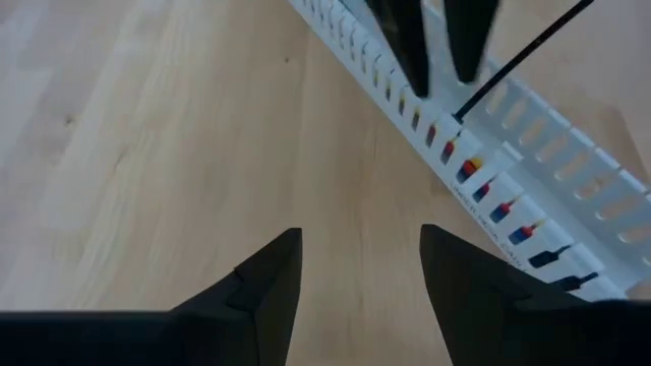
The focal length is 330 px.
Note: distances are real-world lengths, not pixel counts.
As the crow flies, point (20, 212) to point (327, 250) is 20.8 cm.
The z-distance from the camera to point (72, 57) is 28.2 cm.
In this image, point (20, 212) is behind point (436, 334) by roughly 4.8 cm.
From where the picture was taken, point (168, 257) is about 19.9 cm away.
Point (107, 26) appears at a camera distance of 29.7 cm.
